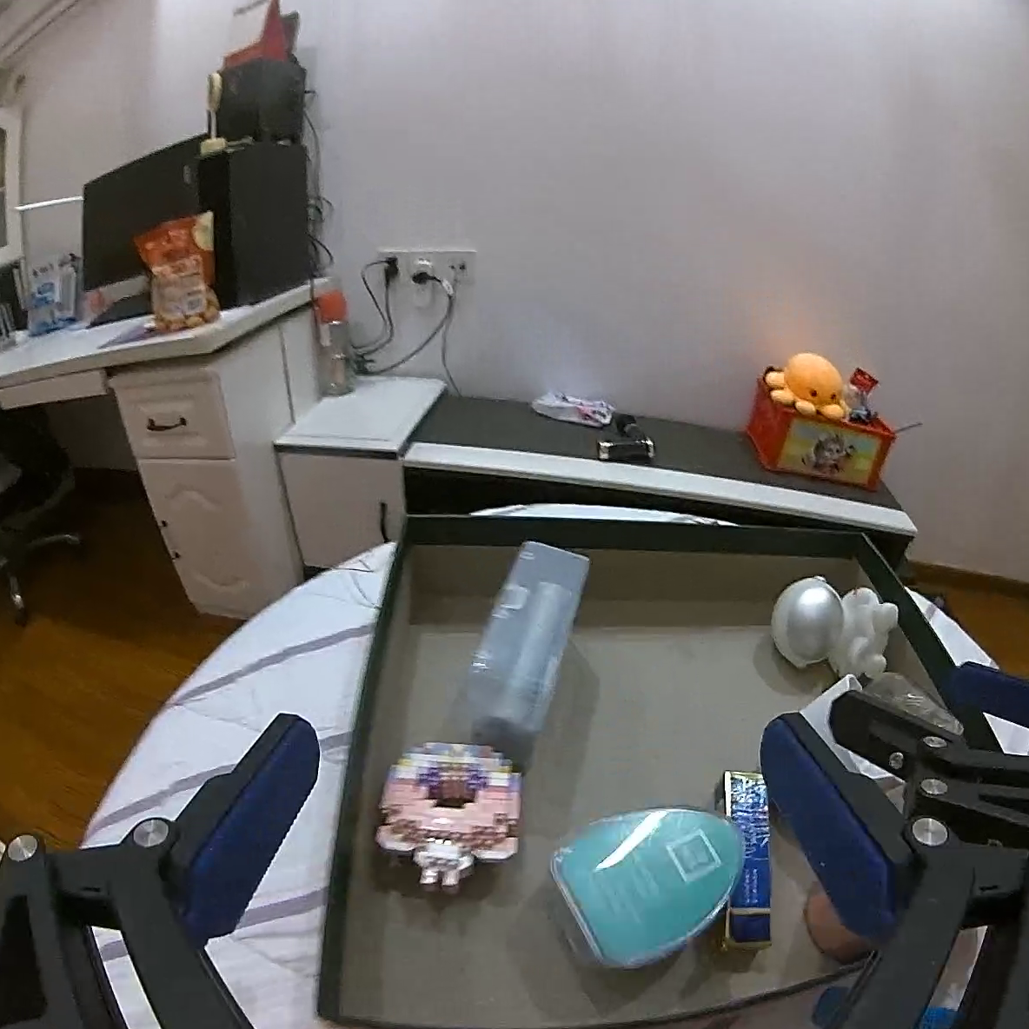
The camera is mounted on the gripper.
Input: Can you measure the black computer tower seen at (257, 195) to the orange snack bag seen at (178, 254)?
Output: 237 millimetres
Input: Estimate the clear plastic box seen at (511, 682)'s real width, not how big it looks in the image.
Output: 33 millimetres
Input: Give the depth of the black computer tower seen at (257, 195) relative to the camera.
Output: 813 millimetres
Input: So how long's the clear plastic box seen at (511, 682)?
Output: 92 millimetres
